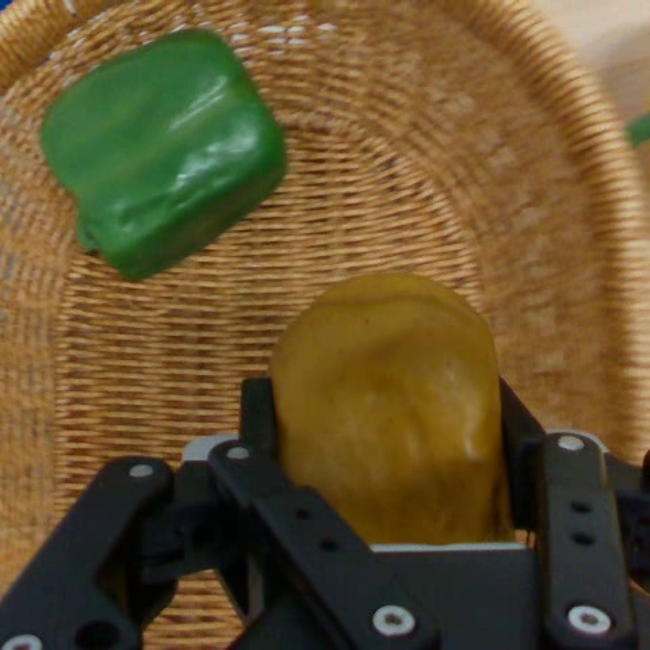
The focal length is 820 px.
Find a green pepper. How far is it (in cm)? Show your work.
Location: (164, 149)
Endpoints: (76, 201), (257, 93)
Size in the image = √((257 − 76)² + (201 − 93)²) = 211 px
Actual size ≈ 7.1 cm
Depth = focal length × actual size / size in the image = 820 × 7.1 / 211 = 27.6 cm
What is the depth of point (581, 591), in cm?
9.9
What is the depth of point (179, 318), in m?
0.328
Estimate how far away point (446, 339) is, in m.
0.166
